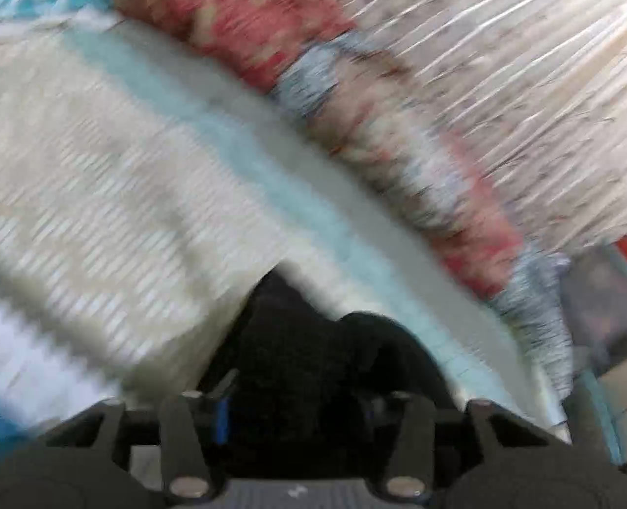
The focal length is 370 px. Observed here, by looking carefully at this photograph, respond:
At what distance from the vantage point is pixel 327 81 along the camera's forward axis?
20.46 inches

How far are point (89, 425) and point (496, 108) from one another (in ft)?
4.495

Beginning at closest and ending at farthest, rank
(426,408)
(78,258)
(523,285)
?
(426,408), (78,258), (523,285)

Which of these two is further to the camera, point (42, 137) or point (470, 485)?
point (42, 137)

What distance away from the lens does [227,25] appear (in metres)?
0.447

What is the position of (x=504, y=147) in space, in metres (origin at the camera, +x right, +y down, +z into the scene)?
(0.703, -0.410, 1.180)

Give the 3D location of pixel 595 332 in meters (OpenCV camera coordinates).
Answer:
(1.013, 0.244, 0.990)

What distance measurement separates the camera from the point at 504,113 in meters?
1.107

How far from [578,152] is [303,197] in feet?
4.335

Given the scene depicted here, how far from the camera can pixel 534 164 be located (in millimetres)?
1188

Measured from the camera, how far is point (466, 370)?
18.03 inches

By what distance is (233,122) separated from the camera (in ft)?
1.333

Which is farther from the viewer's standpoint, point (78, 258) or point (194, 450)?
point (78, 258)

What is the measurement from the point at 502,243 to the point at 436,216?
0.180 metres

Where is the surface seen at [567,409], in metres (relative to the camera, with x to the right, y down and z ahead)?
(0.822, 0.465, 0.874)

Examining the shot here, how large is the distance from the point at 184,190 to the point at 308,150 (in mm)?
292

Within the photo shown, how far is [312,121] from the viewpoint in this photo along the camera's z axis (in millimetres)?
527

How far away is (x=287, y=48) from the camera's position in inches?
19.39

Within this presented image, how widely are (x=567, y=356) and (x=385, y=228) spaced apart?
2.390ft

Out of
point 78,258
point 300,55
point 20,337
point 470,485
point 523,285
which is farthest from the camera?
point 523,285

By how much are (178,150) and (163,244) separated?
12.2 cm

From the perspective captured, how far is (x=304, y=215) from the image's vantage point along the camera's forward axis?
38.5 centimetres

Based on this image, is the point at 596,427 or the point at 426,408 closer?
the point at 426,408
